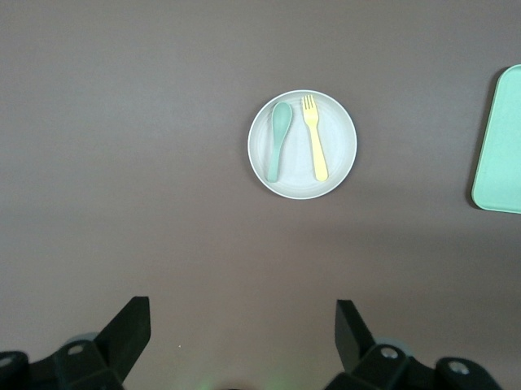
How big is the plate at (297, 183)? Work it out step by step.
Actual size: about 20.2 cm
Opposite edges: (302, 90), (302, 199)
Size in pixels = 199 - 90 = 109 px
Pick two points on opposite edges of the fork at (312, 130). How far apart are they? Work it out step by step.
Actual size: about 16.0 cm
Opposite edges: (307, 95), (321, 180)
Size in pixels = sqrt((321 - 307)^2 + (180 - 95)^2) = 86 px
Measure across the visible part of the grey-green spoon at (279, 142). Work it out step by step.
Actual size: about 14.4 cm
Opposite edges: (277, 179), (283, 101)
Size in pixels = sqrt((283 - 277)^2 + (179 - 101)^2) = 78 px
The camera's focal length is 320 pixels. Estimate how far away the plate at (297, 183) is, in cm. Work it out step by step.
Depth = focal length * actual size / size in pixels = 320 * 20.2 / 109 = 59.3 cm
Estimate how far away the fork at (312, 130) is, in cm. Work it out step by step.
Depth = focal length * actual size / size in pixels = 320 * 16.0 / 86 = 59.5 cm
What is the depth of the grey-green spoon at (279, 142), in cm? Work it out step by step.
Depth = focal length * actual size / size in pixels = 320 * 14.4 / 78 = 59.1 cm
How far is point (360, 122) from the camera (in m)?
0.594
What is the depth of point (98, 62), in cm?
59.0
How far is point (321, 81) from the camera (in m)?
0.584
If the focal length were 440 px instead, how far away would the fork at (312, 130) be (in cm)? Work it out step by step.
Depth = focal length * actual size / size in pixels = 440 * 16.0 / 86 = 81.9 cm
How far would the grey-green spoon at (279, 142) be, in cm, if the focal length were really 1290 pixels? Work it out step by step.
Depth = focal length * actual size / size in pixels = 1290 * 14.4 / 78 = 238.2 cm
